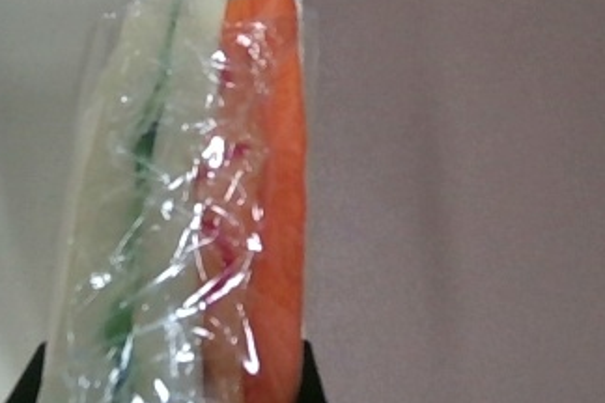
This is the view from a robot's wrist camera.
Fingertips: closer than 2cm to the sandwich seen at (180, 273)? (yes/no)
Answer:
no
